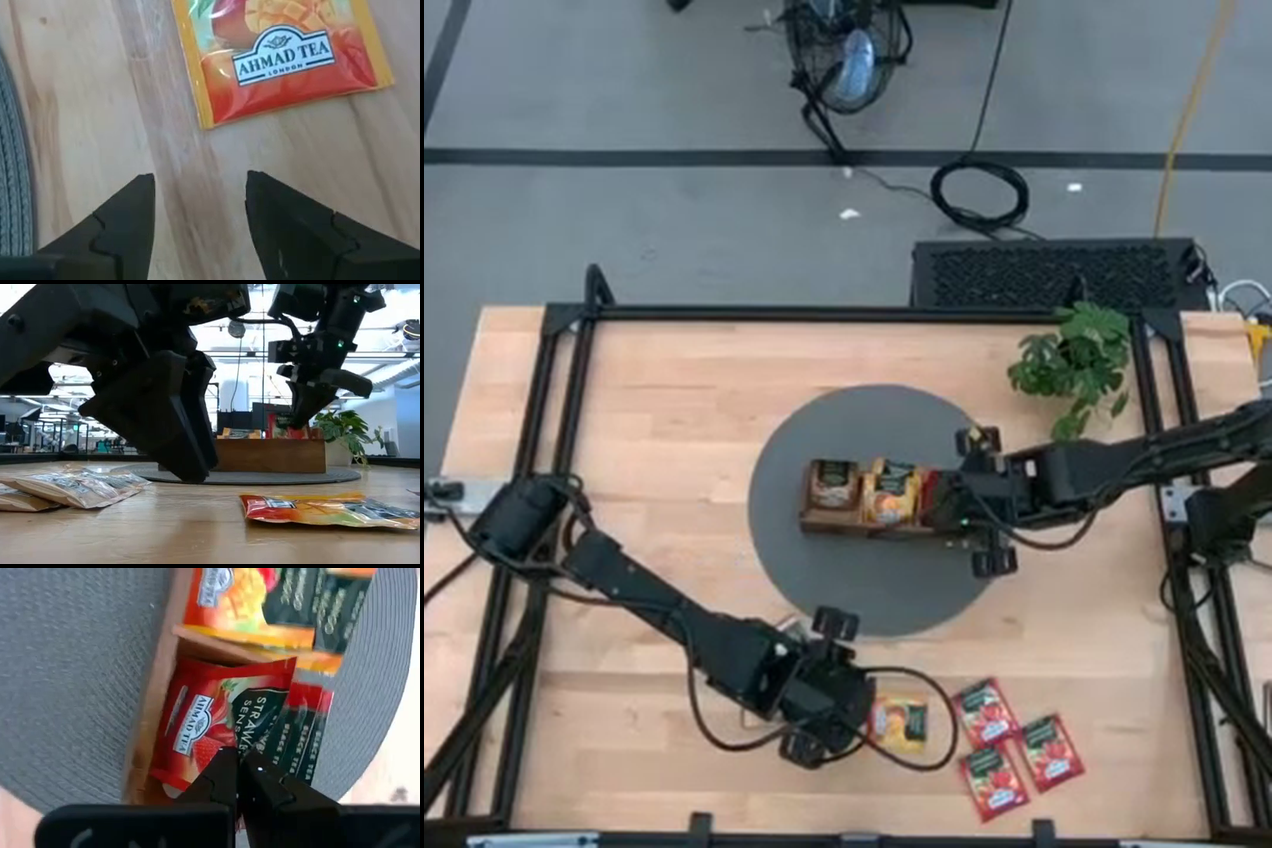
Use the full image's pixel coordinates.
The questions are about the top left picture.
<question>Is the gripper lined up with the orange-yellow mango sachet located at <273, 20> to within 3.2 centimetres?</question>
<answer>no</answer>
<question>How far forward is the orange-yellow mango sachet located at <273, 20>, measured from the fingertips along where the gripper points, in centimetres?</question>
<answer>2.7 centimetres</answer>
